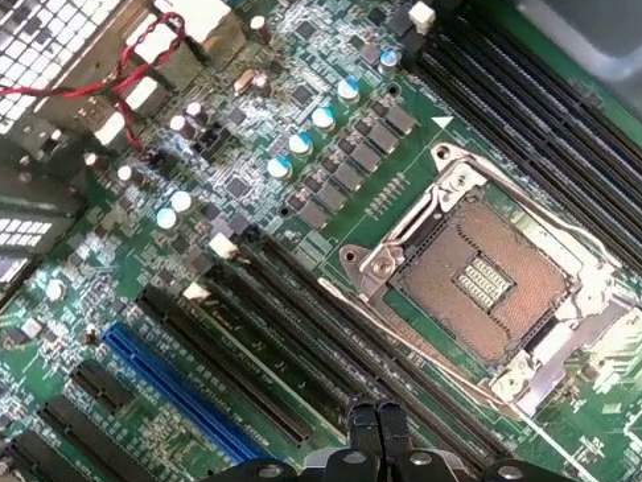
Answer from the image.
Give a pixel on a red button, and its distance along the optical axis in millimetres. I can't answer that: there isn't a red button in the photo.
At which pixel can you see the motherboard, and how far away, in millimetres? (313, 213), 207 millimetres
